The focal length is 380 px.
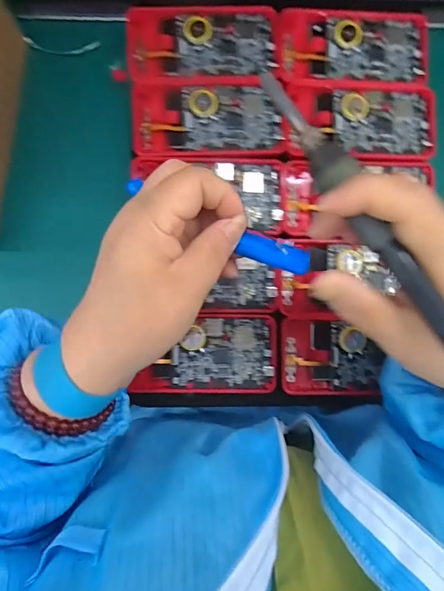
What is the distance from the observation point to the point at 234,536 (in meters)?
0.190

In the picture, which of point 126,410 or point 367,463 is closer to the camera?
point 367,463

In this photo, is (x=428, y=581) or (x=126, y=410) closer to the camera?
(x=428, y=581)

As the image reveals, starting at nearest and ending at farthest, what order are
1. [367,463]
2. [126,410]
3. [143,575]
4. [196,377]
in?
[143,575], [367,463], [126,410], [196,377]

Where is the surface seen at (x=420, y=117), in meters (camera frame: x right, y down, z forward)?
(0.167, -0.149, 0.316)

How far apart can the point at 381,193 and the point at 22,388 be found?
7.87 inches

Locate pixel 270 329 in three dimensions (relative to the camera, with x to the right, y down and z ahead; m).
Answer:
(0.040, 0.028, 0.302)

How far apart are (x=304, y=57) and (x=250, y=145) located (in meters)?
0.088

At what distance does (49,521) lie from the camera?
8.77 inches

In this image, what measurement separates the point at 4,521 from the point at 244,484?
0.135 meters

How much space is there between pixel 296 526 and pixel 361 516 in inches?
1.69

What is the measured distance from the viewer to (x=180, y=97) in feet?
1.046

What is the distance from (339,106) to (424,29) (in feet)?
0.334

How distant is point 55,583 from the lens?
0.186 m

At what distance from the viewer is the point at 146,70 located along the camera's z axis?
12.72 inches

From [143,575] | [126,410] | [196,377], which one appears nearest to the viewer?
[143,575]

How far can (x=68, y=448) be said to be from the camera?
201 millimetres

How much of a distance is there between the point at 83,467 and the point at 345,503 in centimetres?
15.2

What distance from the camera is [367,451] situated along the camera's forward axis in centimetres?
22.9

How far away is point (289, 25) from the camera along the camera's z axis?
1.067 feet

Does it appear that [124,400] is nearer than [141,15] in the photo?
Yes

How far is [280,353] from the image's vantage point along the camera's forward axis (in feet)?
0.984

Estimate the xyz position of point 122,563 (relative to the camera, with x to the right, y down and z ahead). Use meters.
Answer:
(-0.049, 0.134, 0.186)
